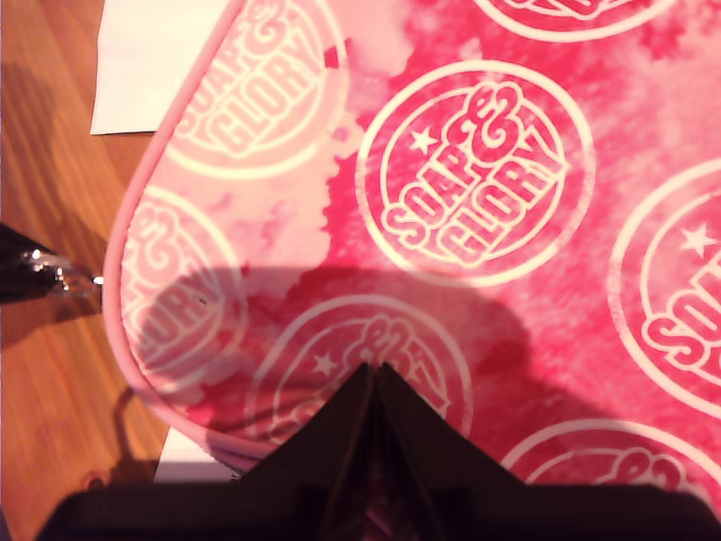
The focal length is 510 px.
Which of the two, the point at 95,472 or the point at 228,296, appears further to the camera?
the point at 95,472

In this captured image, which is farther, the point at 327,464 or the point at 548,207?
the point at 548,207

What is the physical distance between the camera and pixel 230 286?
5.48 inches

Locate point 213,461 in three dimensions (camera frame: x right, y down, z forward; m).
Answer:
(-0.052, 0.063, 0.172)

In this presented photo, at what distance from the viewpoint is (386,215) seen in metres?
0.136

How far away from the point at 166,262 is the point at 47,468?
94 millimetres

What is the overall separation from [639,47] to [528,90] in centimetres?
2.9

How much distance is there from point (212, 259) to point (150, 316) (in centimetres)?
2.3

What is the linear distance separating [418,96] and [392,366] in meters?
0.072

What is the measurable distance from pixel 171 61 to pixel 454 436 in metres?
0.180

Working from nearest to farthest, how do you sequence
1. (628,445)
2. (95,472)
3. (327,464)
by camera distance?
(327,464) < (628,445) < (95,472)

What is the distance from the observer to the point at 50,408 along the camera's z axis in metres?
0.178

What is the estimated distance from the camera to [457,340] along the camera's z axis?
0.428 feet

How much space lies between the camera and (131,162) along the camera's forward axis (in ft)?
0.641

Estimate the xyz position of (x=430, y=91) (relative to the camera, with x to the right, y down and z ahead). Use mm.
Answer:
(17, -49, 137)

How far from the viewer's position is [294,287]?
0.450ft

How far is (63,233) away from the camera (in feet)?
0.626

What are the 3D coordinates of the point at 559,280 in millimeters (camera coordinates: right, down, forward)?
(48, 2, 129)

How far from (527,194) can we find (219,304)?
87 millimetres

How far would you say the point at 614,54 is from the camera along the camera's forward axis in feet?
0.429

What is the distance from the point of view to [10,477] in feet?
0.570

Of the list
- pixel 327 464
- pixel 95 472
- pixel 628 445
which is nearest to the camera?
pixel 327 464
